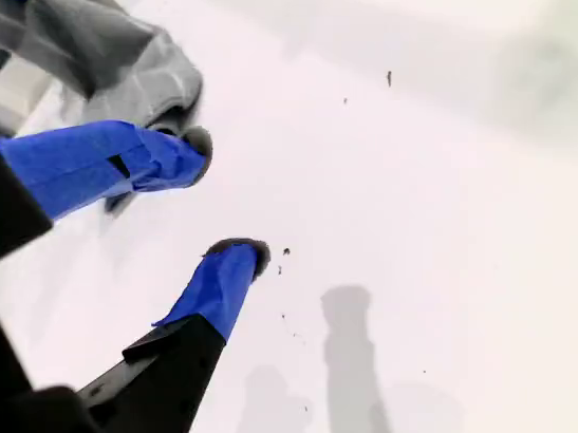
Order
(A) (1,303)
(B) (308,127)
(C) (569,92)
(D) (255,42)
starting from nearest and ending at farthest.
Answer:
(C) (569,92)
(B) (308,127)
(D) (255,42)
(A) (1,303)

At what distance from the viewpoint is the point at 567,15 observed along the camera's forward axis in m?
0.143

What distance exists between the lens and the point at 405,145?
0.164m

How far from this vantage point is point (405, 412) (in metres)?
0.129

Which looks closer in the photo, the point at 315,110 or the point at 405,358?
the point at 405,358

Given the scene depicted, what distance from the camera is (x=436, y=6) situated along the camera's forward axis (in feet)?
0.589

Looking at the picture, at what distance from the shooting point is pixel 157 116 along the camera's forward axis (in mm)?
281

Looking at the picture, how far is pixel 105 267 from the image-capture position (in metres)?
0.274

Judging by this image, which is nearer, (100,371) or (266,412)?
(266,412)

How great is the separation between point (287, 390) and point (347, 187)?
7.2cm

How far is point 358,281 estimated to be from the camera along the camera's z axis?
15.4 cm

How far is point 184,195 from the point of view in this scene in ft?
0.808

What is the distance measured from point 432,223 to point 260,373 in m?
0.077

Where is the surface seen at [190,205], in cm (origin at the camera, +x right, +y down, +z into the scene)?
(-4.9, -0.6, 23.9)

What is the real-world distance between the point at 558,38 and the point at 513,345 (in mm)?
92

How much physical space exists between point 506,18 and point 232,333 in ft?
0.479

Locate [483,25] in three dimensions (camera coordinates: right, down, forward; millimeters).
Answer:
(66, -65, 162)

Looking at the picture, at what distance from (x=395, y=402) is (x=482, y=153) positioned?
0.076 meters

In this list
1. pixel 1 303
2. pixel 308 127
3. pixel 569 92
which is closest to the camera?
pixel 569 92

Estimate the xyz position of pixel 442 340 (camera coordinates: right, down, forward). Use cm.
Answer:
(4.1, 3.3, 13.0)

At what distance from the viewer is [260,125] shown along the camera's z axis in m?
0.225

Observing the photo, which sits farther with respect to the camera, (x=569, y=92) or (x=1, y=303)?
(x=1, y=303)

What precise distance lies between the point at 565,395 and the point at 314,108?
138 mm
